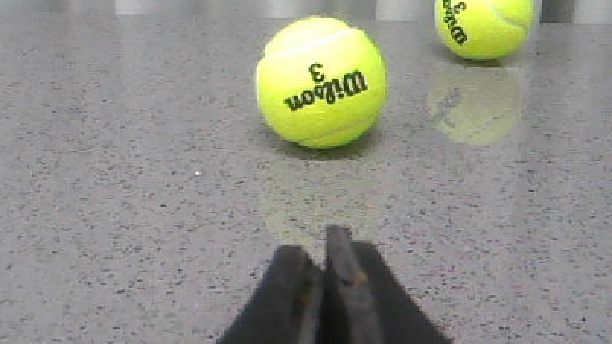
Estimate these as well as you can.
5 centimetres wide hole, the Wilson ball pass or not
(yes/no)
no
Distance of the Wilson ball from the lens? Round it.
37 centimetres
